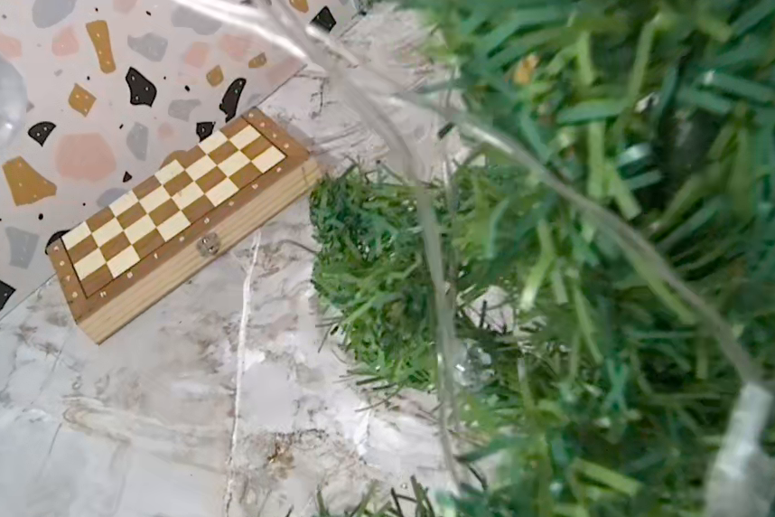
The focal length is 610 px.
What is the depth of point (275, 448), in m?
0.405
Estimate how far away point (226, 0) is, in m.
0.702
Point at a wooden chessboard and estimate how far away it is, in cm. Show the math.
Location: (219, 188)
Edge pixels: (66, 299), (290, 135)
Apparent size = √((290 − 66)² + (299 − 135)²) = 278 px
Physical size ≈ 23.8 cm
Depth = focal length × physical size ÷ apparent size = 610 × 23.8 ÷ 278 = 52.2 cm
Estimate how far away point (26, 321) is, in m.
0.563
